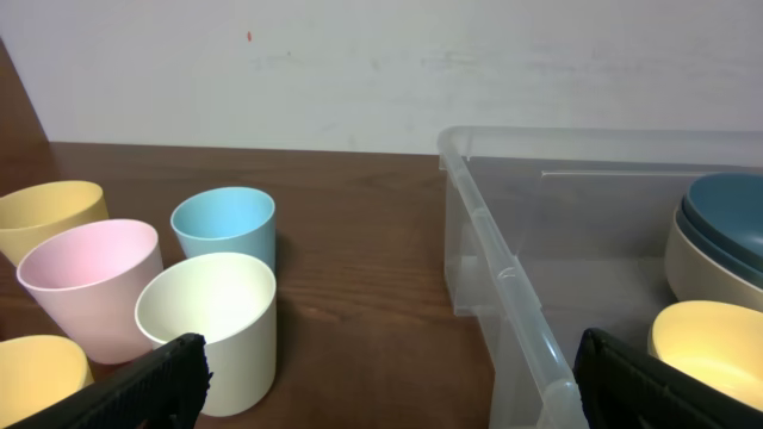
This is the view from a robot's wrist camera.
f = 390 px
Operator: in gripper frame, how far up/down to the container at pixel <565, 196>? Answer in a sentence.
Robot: The gripper's vertical error to the container at pixel <565, 196>, expressed in its own frame, is 68 mm down.
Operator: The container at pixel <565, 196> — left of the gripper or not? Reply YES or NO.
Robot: NO
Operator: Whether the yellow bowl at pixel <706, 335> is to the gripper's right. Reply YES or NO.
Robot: YES
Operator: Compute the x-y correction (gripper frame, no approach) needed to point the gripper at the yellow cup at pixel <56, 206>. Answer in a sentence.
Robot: The alignment correction needed for the yellow cup at pixel <56, 206> in the end effector's frame is 279 mm left and 65 mm down.
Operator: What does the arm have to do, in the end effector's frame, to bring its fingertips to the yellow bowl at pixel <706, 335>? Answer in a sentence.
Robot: In the gripper's own frame, the offset from the fingertips to the yellow bowl at pixel <706, 335> is 215 mm right, 112 mm down and 124 mm forward.
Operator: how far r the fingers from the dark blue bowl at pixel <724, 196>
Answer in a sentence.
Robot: The separation between the fingertips and the dark blue bowl at pixel <724, 196> measures 405 mm.
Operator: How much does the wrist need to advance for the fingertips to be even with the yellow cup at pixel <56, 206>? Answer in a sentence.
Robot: The gripper's remaining advance to be level with the yellow cup at pixel <56, 206> is 225 mm.
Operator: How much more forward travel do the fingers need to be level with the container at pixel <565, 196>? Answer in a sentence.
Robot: In the pointing direction, the distance still to close between the jaws and the container at pixel <565, 196> is 256 mm.
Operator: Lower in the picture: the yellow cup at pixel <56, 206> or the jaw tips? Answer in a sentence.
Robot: In the picture, the jaw tips appear lower than the yellow cup at pixel <56, 206>.
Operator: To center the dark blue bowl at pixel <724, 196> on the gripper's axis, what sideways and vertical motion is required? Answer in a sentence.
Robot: The alignment correction needed for the dark blue bowl at pixel <724, 196> in the gripper frame is 310 mm right and 66 mm down.
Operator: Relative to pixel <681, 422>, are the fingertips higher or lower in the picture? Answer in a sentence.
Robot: The fingertips are higher in the picture.
